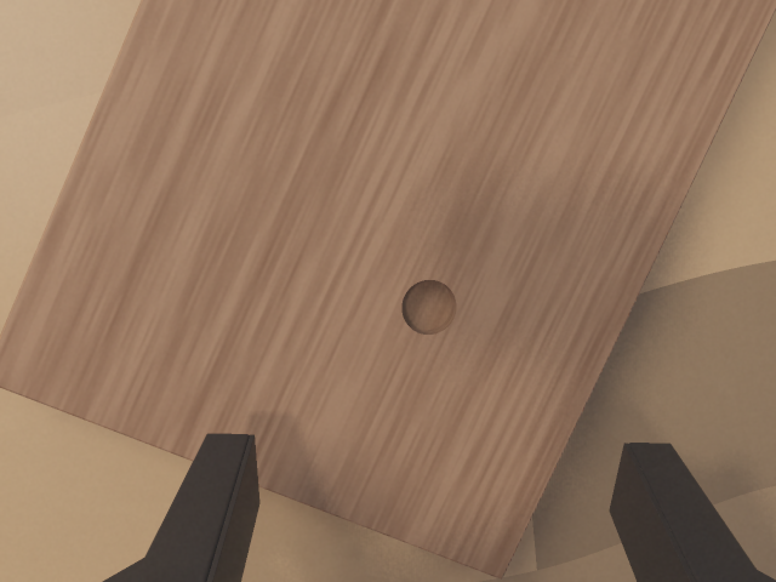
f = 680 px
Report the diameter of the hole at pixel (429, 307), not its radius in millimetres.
11
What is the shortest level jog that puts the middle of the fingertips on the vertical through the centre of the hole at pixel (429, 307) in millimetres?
26
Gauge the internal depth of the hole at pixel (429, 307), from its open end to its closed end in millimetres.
5
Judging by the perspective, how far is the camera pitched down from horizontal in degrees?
80
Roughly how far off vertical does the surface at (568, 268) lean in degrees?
90
